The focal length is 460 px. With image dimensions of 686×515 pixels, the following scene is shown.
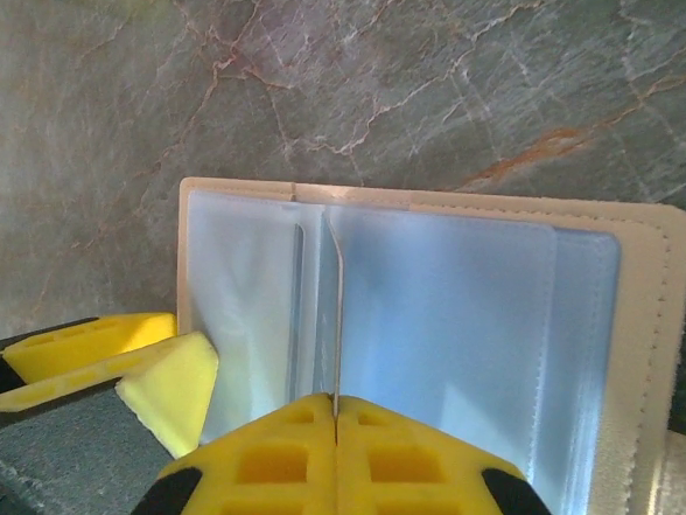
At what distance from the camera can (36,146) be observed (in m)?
0.314

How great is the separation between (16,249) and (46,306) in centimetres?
7.7

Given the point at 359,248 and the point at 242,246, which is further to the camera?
the point at 242,246

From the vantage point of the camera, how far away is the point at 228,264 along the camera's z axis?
16.3cm

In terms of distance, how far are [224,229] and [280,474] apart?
0.349 ft

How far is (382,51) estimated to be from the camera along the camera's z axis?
0.404 feet

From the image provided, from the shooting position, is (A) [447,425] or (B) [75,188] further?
(B) [75,188]

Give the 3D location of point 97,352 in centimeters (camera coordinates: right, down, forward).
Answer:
(-9.6, 3.7, 17.7)

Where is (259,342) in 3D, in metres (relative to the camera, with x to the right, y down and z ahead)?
(-0.028, 0.029, 0.154)

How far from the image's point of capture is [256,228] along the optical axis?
0.153m

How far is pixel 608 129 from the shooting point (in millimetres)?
89

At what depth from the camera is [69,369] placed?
0.173 meters

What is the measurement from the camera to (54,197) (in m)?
0.295

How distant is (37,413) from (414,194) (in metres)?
0.112

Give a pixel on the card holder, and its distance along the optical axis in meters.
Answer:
(645, 322), 0.084 meters

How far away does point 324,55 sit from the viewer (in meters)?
0.137

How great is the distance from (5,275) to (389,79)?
1.305ft

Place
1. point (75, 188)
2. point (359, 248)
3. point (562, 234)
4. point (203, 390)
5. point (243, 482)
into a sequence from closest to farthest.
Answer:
point (243, 482), point (562, 234), point (359, 248), point (203, 390), point (75, 188)
